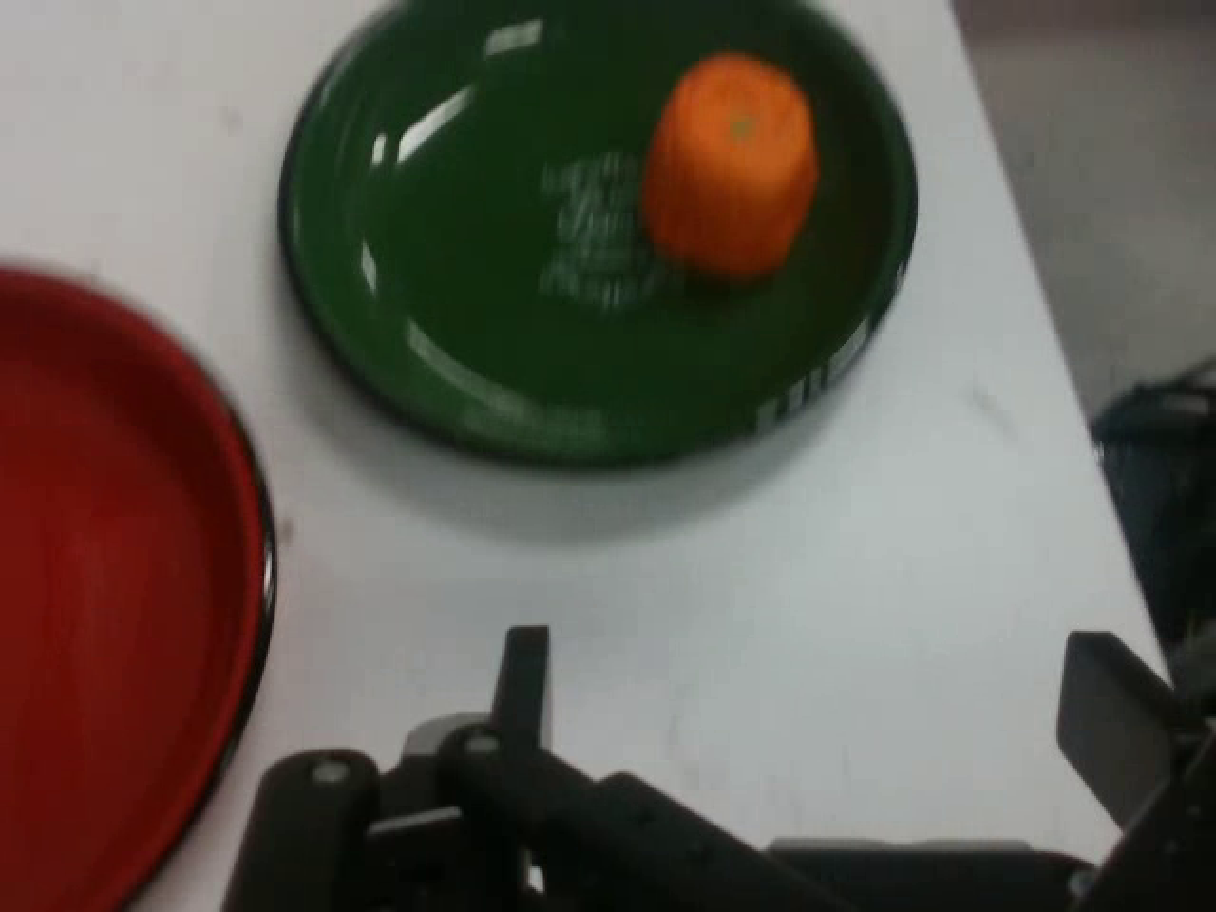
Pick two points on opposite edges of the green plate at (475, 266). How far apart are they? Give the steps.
True size ~ 21.6 cm
Opposite edges: (282, 231), (912, 231)
Size in the image = 912 - 282 = 630 px
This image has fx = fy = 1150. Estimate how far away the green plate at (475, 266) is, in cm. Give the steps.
Depth = focal length * true size / size in the image = 1150 * 21.6 / 630 = 39.4 cm
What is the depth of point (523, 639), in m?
0.165
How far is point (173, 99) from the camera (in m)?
0.456
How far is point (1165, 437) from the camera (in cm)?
83.4
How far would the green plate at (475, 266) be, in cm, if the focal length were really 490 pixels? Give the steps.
Depth = focal length * true size / size in the image = 490 * 21.6 / 630 = 16.8 cm
